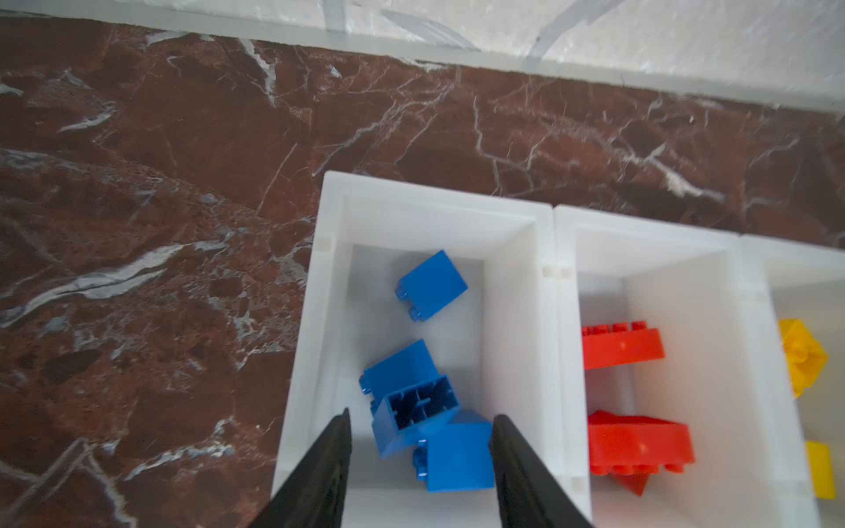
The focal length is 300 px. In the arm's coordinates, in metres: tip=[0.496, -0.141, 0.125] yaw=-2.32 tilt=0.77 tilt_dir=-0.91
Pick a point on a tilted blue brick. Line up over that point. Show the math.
Tilted blue brick: pixel (412, 427)
Where the gripper would land: (397, 402)
Gap right in the image ~ 0.006 m
Gap up in the image ~ -0.009 m
Image right, in the arm's axes = (cos(yaw), sin(yaw)) = (cos(-2.32), sin(-2.32)) = (-0.681, -0.732)
Image up, in the arm's axes = (-sin(yaw), cos(yaw)) = (0.732, -0.681)
Move = gap right * image right + gap up * image up = 0.006 * (-0.681, -0.732) + (-0.009) * (0.732, -0.681) = (-0.011, 0.002) m
Goal = tip + move = (0.496, -0.141) + (-0.011, 0.002) = (0.485, -0.139) m
Length of the move = sqrt((-0.011)**2 + 0.002**2) = 0.011 m
Lined up to begin with (within 0.02 m)? 0.011 < 0.02, so yes
